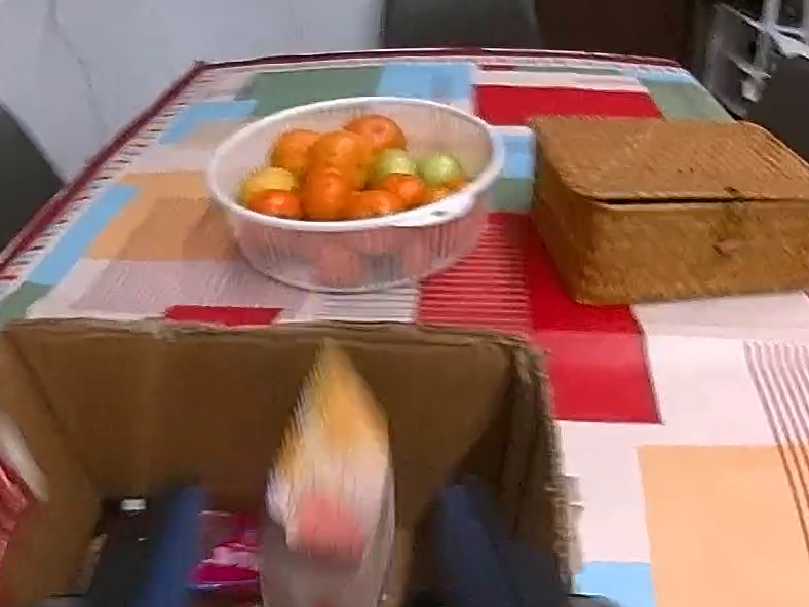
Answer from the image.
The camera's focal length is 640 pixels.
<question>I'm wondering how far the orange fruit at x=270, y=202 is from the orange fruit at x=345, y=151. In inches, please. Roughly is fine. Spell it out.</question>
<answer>four inches</answer>
